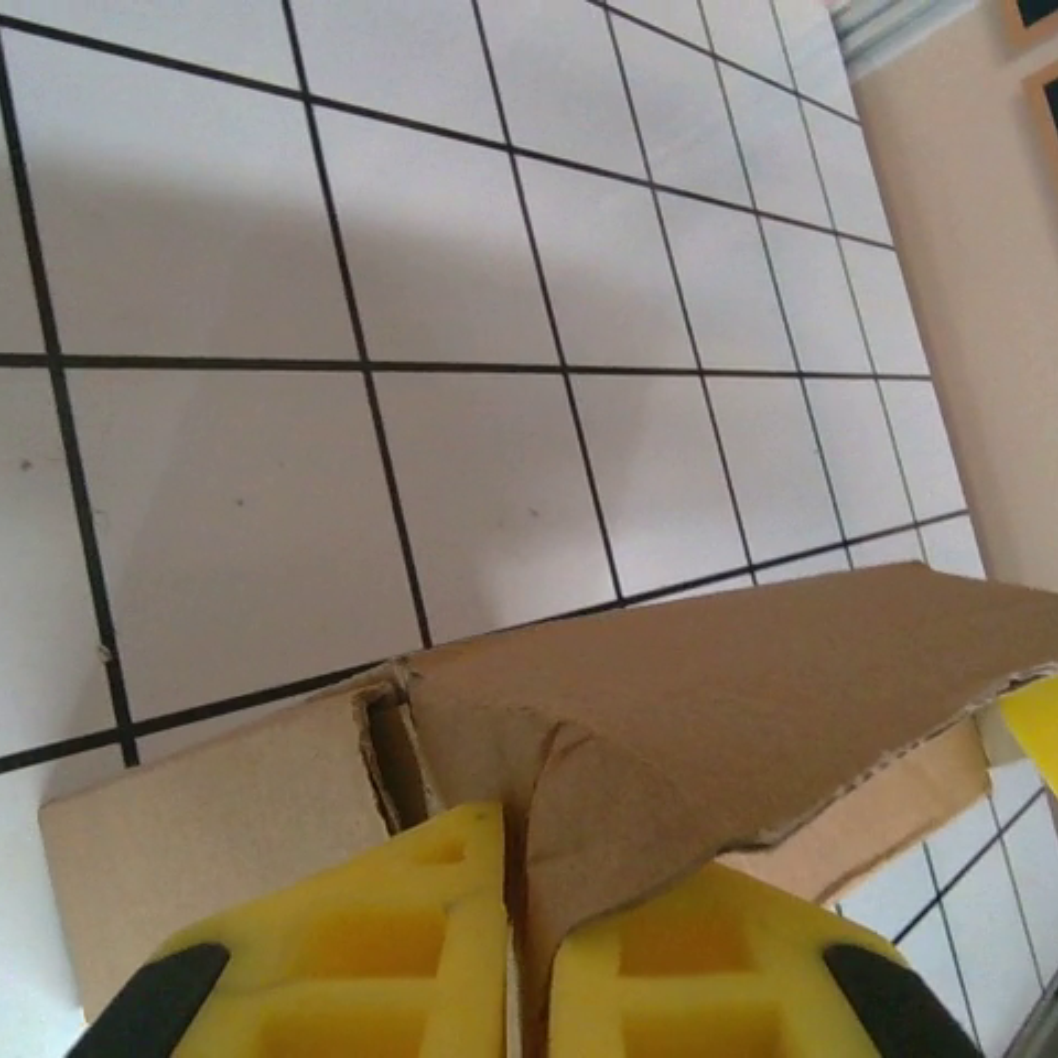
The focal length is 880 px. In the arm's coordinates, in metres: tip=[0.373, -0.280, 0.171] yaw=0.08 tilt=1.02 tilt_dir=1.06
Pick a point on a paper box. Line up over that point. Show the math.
Paper box: at (728, 706)
Where the gripper would land: (150, 836)
Gap right in the image ≈ 0.012 m
Gap up in the image ≈ 0.015 m
Image right, in the arm's axes = (cos(yaw), sin(yaw)) = (cos(0.08), sin(0.08)) = (0.997, 0.080)
Image up, in the arm's axes = (-sin(yaw), cos(yaw)) = (-0.080, 0.997)
Move = gap right · image right + gap up · image up = 0.012 · (0.997, 0.080) + 0.015 · (-0.080, 0.997) = (0.011, 0.016) m
Target = tip + move = (0.373, -0.280) + (0.011, 0.016) = (0.384, -0.264) m
Distance to move = √(0.011² + 0.016²) = 0.019 m
Lined up before the move (within 0.02 m)? 0.019 < 0.02, so yes
